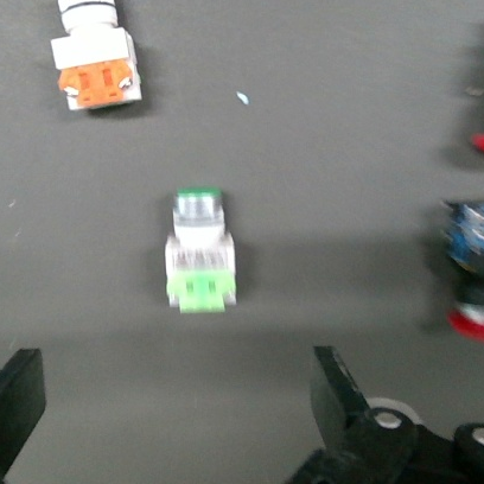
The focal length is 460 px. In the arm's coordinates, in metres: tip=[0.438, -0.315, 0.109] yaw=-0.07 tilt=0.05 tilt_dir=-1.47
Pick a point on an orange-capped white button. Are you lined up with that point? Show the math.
Orange-capped white button: at (96, 56)
Where the gripper would land: (187, 301)
Error right in the image ≈ -0.040 m
Error up in the image ≈ 0.126 m
Image right, in the arm's axes = (cos(yaw), sin(yaw)) = (cos(-0.07), sin(-0.07)) = (0.998, -0.070)
Image up, in the arm's axes = (-sin(yaw), cos(yaw)) = (0.070, 0.998)
Move = error right × image right + error up × image up = -0.040 × (0.998, -0.070) + 0.126 × (0.070, 0.998) = (-0.031, 0.129) m
Target = tip + move = (0.438, -0.315) + (-0.031, 0.129) = (0.407, -0.186) m
Length of the move = √((-0.031)² + 0.129²) = 0.133 m
Lined up (within 0.02 m)? 0.133 ≥ 0.02, so no
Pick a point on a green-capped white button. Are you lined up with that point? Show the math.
Green-capped white button: at (202, 253)
Where the gripper would land: (187, 301)
Error right in the image ≈ 0.009 m
Error up in the image ≈ 0.026 m
Image right, in the arm's axes = (cos(yaw), sin(yaw)) = (cos(-0.07), sin(-0.07)) = (0.998, -0.070)
Image up, in the arm's axes = (-sin(yaw), cos(yaw)) = (0.070, 0.998)
Move = error right × image right + error up × image up = 0.009 × (0.998, -0.070) + 0.026 × (0.070, 0.998) = (0.011, 0.025) m
Target = tip + move = (0.438, -0.315) + (0.011, 0.025) = (0.449, -0.290) m
Length of the move = √(0.011² + 0.025²) = 0.027 m
Lined up (within 0.02 m)? 0.027 ≥ 0.02, so no
